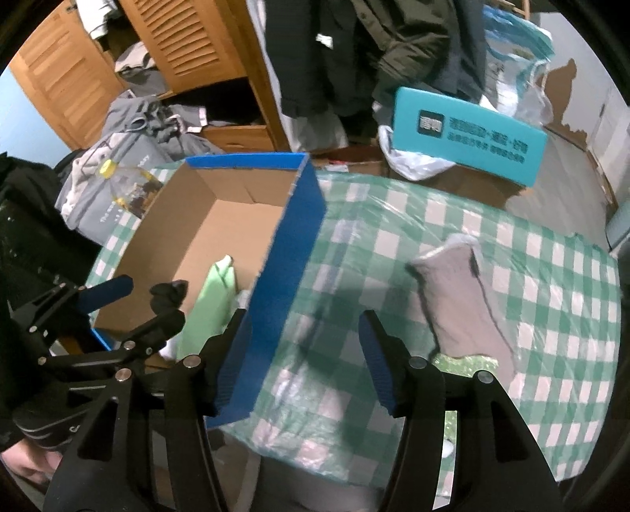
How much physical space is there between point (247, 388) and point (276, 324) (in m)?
0.080

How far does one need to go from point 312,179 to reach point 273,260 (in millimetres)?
117

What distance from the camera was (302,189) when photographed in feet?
0.850

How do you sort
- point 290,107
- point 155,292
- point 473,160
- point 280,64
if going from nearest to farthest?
point 155,292 → point 473,160 → point 280,64 → point 290,107

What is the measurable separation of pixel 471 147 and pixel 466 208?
0.187m

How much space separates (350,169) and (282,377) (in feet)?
1.956

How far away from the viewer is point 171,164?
0.551m

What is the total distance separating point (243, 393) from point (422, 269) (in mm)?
228

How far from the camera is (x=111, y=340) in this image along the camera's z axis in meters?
0.232

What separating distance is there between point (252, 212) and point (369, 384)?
1.021 ft

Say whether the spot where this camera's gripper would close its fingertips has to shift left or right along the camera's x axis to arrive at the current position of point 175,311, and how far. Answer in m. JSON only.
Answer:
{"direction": "left", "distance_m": 0.084}

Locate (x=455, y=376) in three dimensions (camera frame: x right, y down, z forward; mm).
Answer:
(56, 45, 70)

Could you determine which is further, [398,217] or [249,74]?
[249,74]

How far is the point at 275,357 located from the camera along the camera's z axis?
0.274m

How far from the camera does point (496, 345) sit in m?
0.204

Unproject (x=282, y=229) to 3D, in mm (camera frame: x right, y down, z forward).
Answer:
(-22, -24, 230)

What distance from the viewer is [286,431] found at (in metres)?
0.223

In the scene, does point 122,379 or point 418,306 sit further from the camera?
point 418,306

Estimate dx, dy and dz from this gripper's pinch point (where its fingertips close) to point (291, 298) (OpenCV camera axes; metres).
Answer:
(-0.018, 0.017, 0.163)

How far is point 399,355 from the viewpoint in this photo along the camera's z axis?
0.080 m

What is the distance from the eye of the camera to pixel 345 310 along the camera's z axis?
279mm

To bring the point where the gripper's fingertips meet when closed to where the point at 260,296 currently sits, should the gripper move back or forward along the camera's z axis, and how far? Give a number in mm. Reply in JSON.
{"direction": "forward", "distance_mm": 85}

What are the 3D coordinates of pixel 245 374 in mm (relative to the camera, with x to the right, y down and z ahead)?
(-59, 119, 216)

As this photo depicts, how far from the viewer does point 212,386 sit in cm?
6.7

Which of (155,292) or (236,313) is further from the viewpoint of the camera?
(155,292)

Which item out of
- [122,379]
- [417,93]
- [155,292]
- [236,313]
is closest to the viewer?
[122,379]

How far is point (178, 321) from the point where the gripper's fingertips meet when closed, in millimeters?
85
